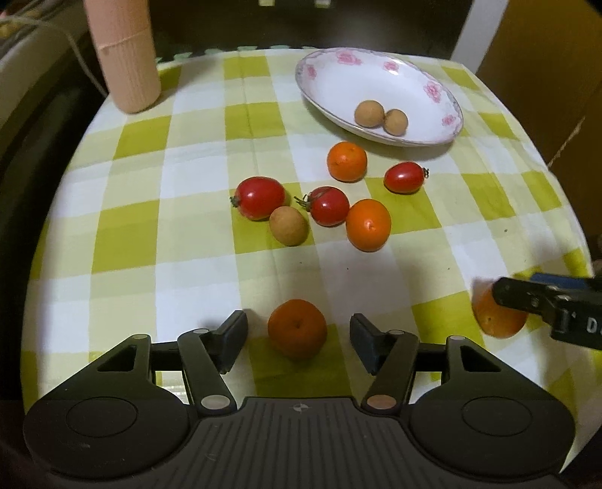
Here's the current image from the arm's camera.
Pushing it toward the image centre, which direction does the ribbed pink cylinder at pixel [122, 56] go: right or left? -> right
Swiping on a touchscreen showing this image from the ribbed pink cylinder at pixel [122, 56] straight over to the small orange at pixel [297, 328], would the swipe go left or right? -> right
